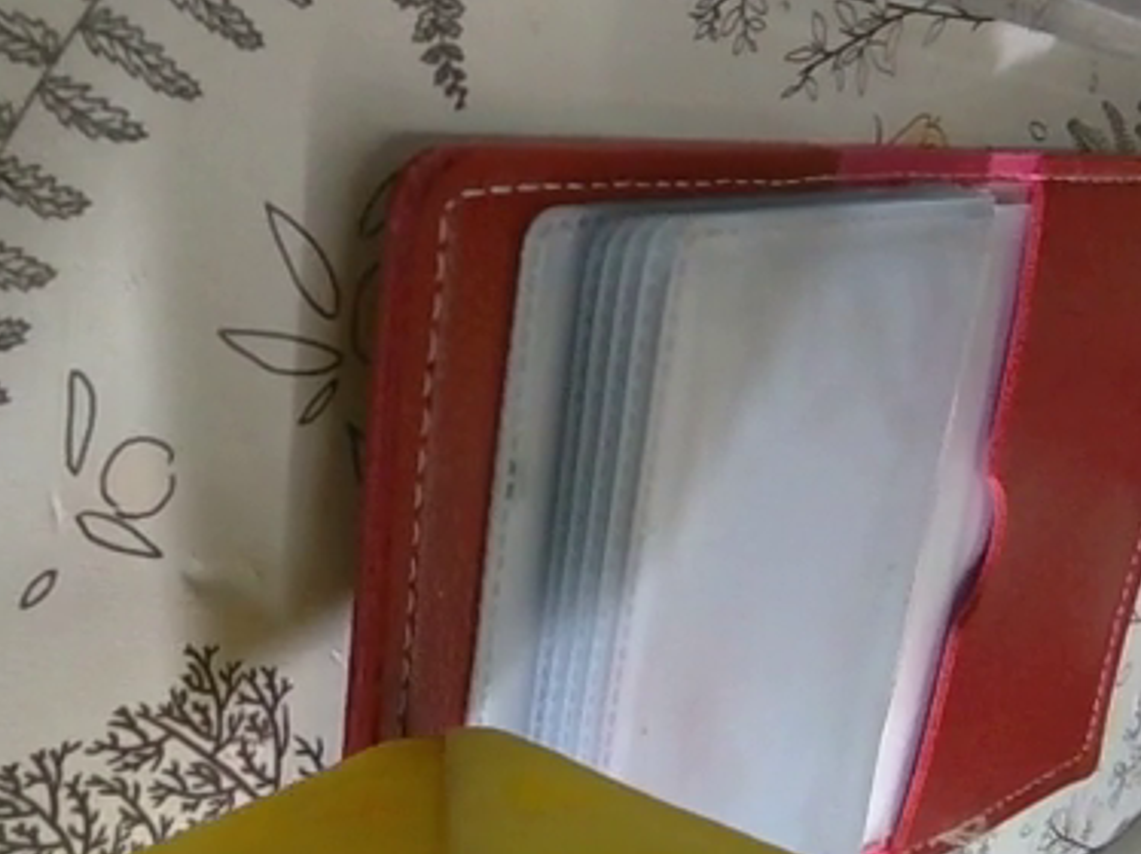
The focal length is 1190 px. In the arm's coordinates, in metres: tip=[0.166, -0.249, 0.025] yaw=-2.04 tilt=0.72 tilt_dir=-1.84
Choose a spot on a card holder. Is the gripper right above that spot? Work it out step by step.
Card holder: at (1130, 233)
Where the gripper would land: (354, 724)
Offset right in the image: about 0.123 m
Offset up in the image: about 0.027 m
Image right, in the arm's axes = (cos(yaw), sin(yaw)) = (cos(-2.04), sin(-2.04)) = (-0.452, -0.892)
Image up, in the arm's axes = (-sin(yaw), cos(yaw)) = (0.892, -0.452)
Move = offset right * image right + offset up * image up = 0.123 * (-0.452, -0.892) + 0.027 * (0.892, -0.452) = (-0.032, -0.122) m
Target = tip + move = (0.166, -0.249) + (-0.032, -0.122) = (0.134, -0.371) m
Length of the move = sqrt((-0.032)^2 + (-0.122)^2) = 0.126 m
Lined up (within 0.02 m)? 0.126 >= 0.02, so no
